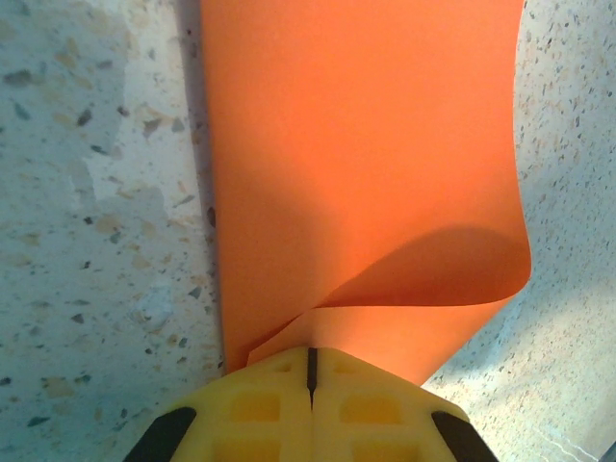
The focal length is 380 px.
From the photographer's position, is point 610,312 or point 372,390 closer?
point 372,390

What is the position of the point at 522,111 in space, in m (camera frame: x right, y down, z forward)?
(0.070, -0.039, 0.121)

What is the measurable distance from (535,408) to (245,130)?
259 millimetres

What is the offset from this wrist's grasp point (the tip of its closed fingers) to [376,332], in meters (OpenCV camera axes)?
(0.018, -0.005, 0.014)

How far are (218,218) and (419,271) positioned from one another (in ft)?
0.220

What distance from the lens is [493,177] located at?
4.73 inches

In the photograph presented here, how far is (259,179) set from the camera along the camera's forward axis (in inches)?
2.81

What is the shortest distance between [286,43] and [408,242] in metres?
0.061

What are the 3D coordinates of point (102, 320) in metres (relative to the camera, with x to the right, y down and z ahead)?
(-0.035, 0.015, 0.063)

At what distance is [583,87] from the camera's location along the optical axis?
0.142 meters

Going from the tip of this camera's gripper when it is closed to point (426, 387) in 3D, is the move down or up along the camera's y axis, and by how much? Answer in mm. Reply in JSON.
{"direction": "down", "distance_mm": 24}

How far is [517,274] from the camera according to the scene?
0.145m

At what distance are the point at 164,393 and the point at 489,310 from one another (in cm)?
11.4

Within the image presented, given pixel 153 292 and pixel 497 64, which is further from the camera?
pixel 497 64

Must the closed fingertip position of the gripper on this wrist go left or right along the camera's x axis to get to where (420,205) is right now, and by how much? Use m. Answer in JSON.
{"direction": "right", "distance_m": 0.029}

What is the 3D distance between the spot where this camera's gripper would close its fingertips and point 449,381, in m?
0.081

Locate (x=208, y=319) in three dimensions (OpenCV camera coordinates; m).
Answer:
(-0.020, 0.018, 0.074)

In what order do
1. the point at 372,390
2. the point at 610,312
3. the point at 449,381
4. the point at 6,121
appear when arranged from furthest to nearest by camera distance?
the point at 610,312 > the point at 449,381 > the point at 372,390 > the point at 6,121

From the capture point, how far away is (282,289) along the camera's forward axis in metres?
0.082

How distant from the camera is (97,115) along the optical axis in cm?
5.4

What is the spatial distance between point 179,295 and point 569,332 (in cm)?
24.5

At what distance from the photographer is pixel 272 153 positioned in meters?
0.071

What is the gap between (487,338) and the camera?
0.514ft

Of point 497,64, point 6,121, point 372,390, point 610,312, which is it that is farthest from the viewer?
point 610,312

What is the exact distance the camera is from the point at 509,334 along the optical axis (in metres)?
0.170

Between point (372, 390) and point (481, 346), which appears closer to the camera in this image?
point (372, 390)

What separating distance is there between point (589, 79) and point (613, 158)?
6.3 centimetres
